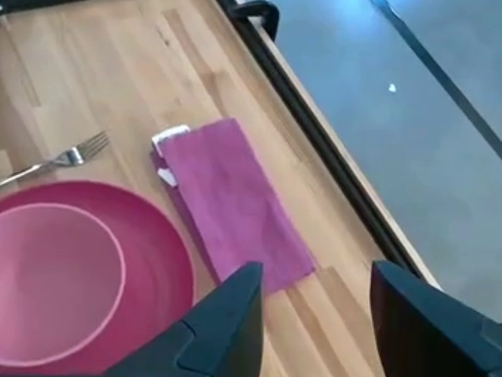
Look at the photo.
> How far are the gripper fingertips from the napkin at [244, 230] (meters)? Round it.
0.45
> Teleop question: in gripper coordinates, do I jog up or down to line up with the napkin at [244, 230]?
down
